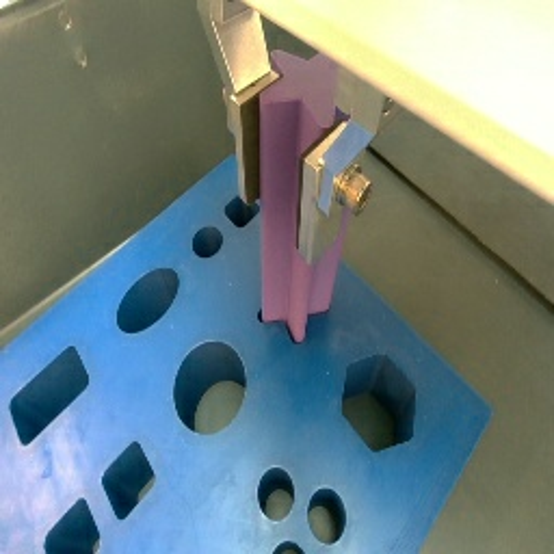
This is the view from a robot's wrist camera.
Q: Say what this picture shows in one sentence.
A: A metal gripper holds a purple star-shaped peg at a hole in a blue board that has various other shaped holes.
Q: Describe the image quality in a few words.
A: Slightly soft and low resolution, with a bright area at the top right.
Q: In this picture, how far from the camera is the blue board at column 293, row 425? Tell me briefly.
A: Close to 18.5 cm.
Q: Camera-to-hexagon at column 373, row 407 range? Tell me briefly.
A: 23.3 cm.
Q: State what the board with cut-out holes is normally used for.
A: It is used for fitting matching shaped pieces into its holes.
